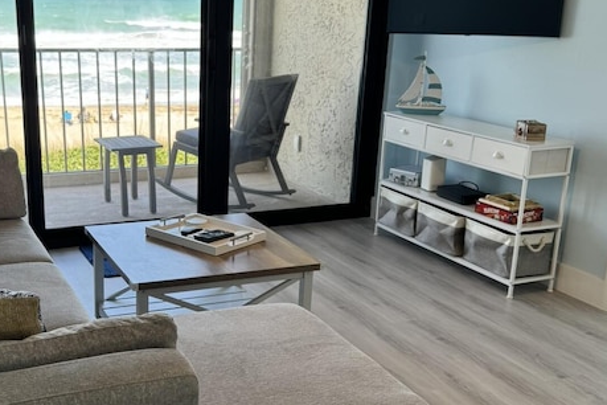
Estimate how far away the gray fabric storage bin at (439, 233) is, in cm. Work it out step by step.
Endpoints: (419, 202), (461, 256)
True size ≈ 38.6 cm
Size in the image = √((461 - 419)² + (256 - 202)²) = 68 px
Focal length ≈ 760 px
Distance from the camera = focal length · true size / size in the image = 760 · 38.6 / 68 = 431.4 cm
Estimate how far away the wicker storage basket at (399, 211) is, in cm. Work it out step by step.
Endpoints: (396, 191), (397, 234)
True size ≈ 26.5 cm
Size in the image = √((397 - 396)² + (234 - 191)²) = 43 px
Distance from the camera = focal length · true size / size in the image = 760 · 26.5 / 43 = 468.4 cm
